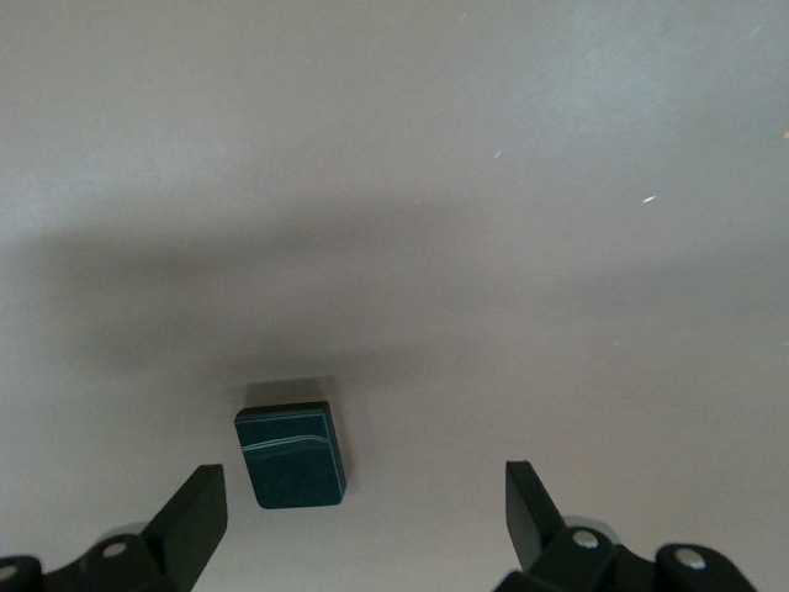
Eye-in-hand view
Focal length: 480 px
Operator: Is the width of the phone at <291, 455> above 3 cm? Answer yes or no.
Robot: Yes.
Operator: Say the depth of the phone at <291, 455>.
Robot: 36.1 cm.
